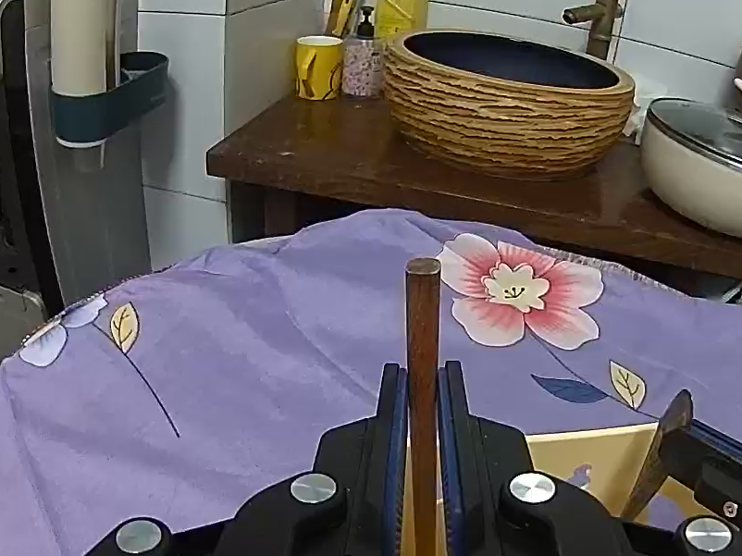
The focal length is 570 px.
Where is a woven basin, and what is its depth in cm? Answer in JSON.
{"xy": [479, 101], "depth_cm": 69.1}
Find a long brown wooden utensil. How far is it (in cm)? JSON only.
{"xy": [649, 481], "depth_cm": 19.6}
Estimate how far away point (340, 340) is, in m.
0.440
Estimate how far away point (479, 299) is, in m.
0.510
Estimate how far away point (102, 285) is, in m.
0.806
